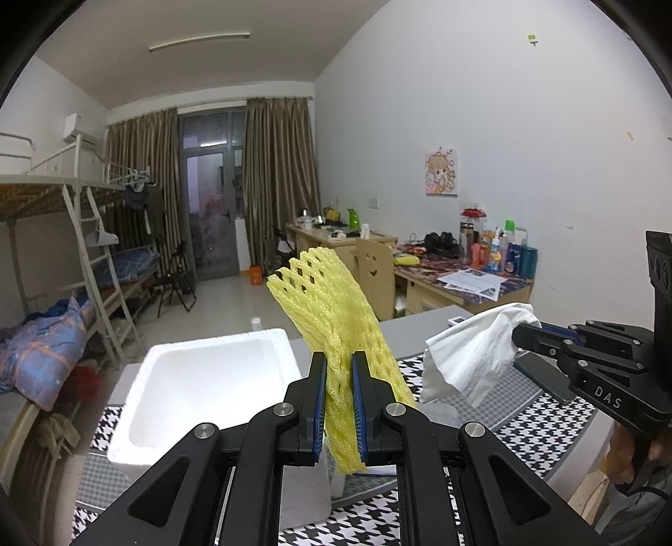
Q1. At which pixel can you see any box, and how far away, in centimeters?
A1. <210, 378>, 26.6 cm

